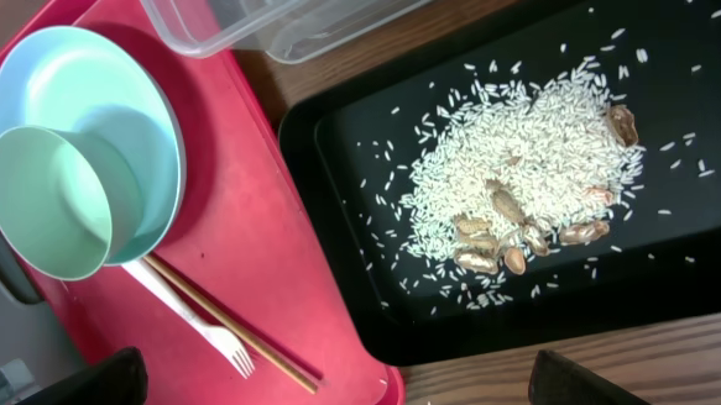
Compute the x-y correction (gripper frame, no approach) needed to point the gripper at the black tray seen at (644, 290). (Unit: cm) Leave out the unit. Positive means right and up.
[18.9, -6.9]
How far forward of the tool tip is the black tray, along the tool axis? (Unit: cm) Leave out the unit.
13.4
